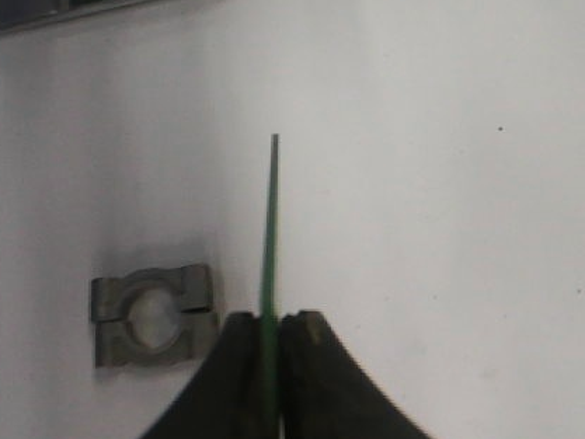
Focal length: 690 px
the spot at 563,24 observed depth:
0.30 meters
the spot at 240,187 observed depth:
0.31 meters
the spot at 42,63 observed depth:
0.34 meters
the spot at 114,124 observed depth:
0.32 meters
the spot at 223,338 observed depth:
0.11 meters
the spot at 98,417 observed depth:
0.29 meters
